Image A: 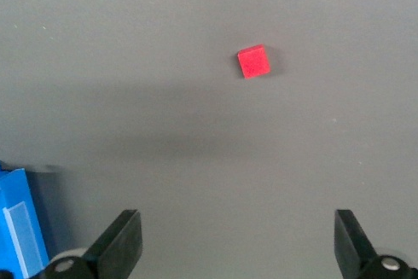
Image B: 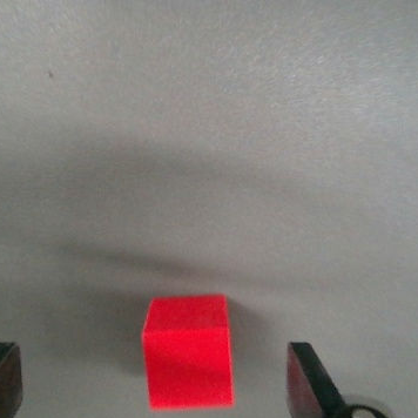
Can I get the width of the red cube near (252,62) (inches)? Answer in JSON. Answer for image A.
{"value_in": 1.6}

